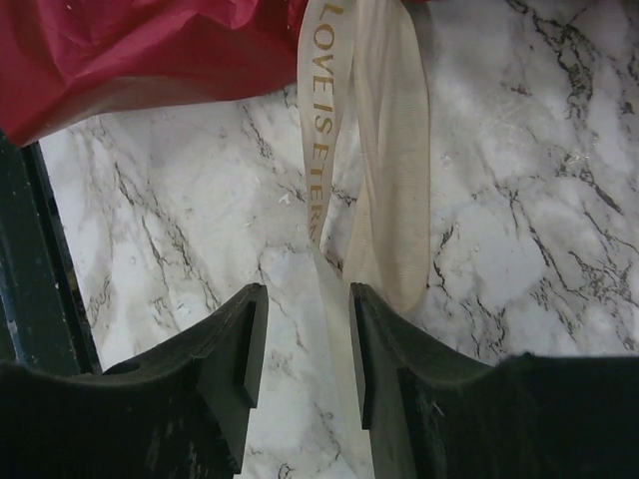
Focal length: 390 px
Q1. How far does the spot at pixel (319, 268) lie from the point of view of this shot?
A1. 0.191 meters

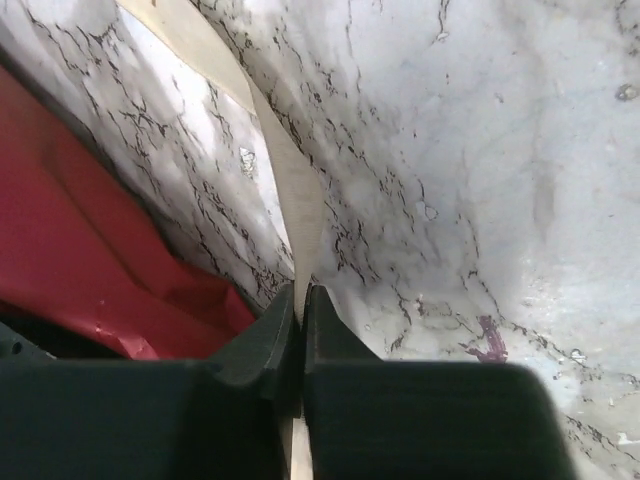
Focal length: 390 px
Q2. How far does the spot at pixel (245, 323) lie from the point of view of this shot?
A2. 0.173 meters

